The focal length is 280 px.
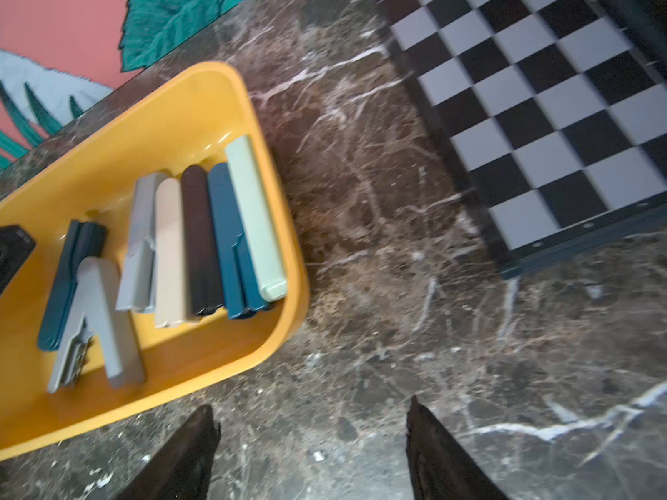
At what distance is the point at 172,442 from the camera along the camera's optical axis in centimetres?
6.9

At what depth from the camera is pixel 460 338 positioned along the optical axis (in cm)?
21.6

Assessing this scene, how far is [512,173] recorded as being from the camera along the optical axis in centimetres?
19.6

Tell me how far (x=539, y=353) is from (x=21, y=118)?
71.3 cm

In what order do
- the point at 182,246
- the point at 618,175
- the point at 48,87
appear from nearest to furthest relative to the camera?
the point at 618,175 < the point at 182,246 < the point at 48,87

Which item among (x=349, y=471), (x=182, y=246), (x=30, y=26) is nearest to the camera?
(x=349, y=471)

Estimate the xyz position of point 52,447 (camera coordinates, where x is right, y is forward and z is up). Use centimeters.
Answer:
(-32.0, 28.4, -20.9)

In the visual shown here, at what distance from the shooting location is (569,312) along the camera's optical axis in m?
0.205

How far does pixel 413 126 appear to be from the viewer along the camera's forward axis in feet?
0.853

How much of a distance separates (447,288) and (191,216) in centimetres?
23.7

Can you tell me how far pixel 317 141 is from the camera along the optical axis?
11.11 inches

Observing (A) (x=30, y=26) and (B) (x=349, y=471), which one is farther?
(A) (x=30, y=26)

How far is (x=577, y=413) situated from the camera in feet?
0.630

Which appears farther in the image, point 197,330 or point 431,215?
point 197,330

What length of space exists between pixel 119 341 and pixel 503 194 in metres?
0.349

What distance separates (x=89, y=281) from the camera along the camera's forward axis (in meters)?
0.279

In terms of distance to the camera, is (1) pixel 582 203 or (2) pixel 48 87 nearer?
(1) pixel 582 203

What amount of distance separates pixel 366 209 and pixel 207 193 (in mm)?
155

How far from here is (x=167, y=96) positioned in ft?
0.822

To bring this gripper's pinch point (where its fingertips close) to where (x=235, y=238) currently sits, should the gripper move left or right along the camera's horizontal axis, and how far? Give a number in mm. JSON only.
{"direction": "left", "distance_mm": 80}

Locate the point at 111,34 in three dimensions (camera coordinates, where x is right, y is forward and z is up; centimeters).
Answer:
(-30.5, 36.2, 27.5)

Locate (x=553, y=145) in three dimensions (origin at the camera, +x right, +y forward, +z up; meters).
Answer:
(0.139, 0.194, 0.062)

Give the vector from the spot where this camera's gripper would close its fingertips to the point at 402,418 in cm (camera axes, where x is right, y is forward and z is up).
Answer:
(5.9, 11.9, -6.5)

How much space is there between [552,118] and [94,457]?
0.491 meters

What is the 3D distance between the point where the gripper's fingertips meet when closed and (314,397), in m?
0.151

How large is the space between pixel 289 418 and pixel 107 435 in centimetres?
21.0

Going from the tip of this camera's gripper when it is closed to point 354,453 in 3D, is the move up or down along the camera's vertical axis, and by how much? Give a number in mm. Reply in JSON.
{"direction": "down", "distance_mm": 94}
